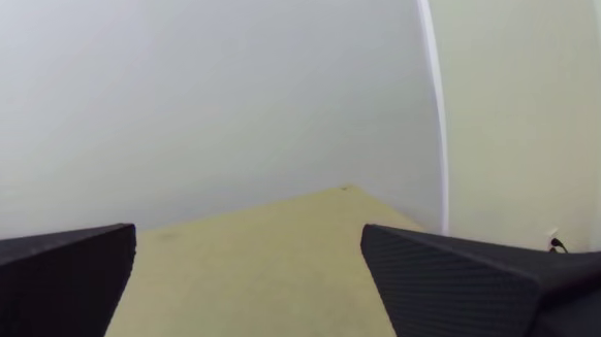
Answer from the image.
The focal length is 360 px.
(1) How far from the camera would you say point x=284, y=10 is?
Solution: Roughly 23.2 in.
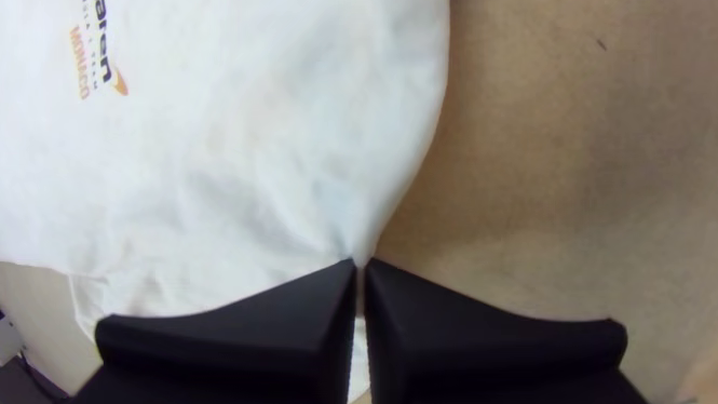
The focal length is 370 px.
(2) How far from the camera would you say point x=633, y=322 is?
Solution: Roughly 4.4 in.
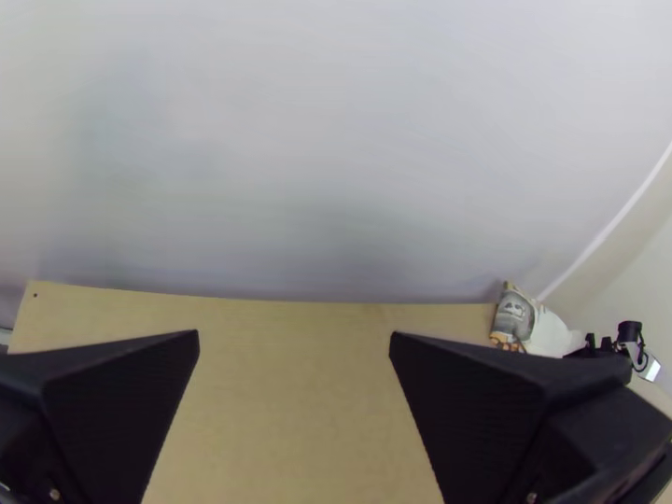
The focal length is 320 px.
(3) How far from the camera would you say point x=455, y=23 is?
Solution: Roughly 11.3 in.
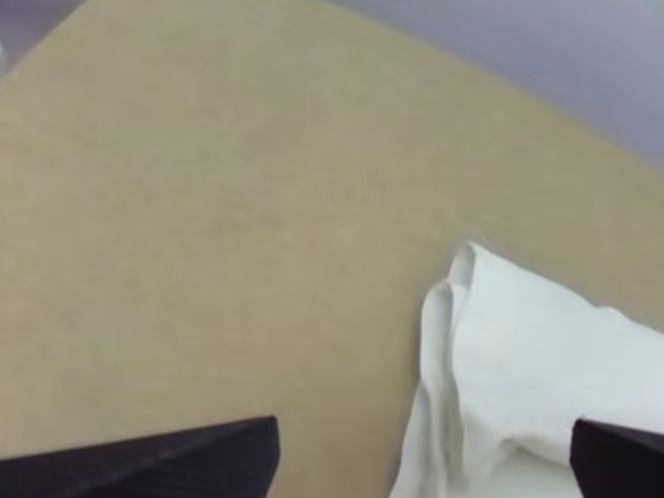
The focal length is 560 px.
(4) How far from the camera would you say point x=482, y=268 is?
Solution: Roughly 10.5 in.
